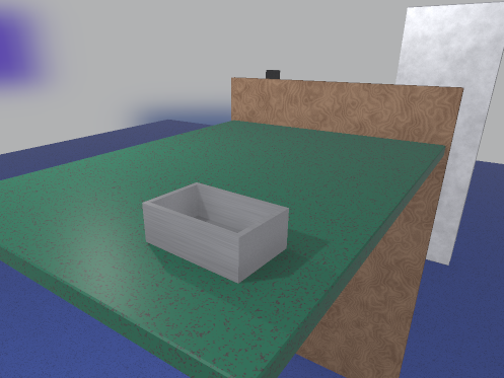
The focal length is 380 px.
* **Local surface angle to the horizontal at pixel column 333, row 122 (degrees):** 90
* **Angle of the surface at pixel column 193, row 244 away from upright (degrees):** 0
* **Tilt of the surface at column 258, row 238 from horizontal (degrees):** 90
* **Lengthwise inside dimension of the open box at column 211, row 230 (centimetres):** 14.4
